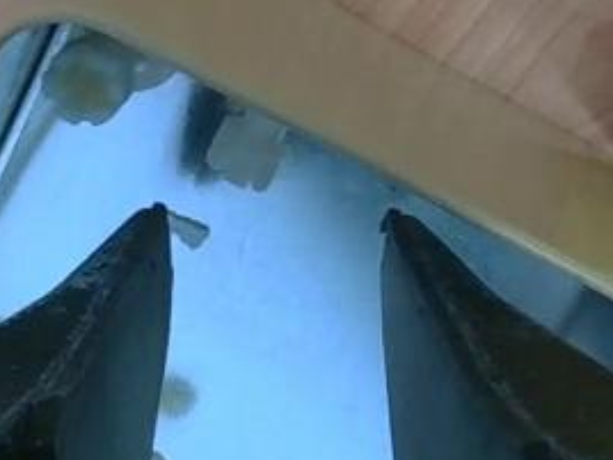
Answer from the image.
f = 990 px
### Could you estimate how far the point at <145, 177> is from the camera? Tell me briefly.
Looks like 7 in.

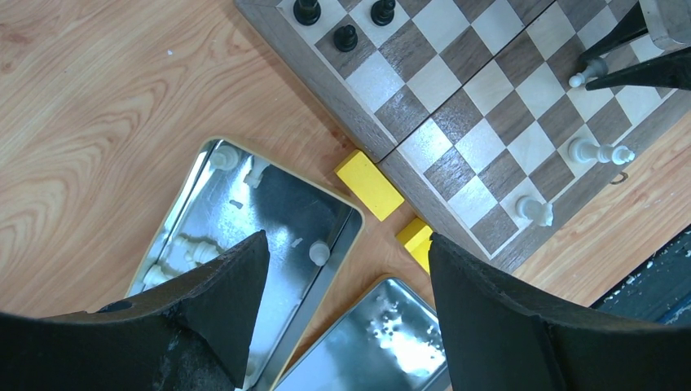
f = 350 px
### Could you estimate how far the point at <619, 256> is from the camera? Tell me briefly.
Looks like 13 in.

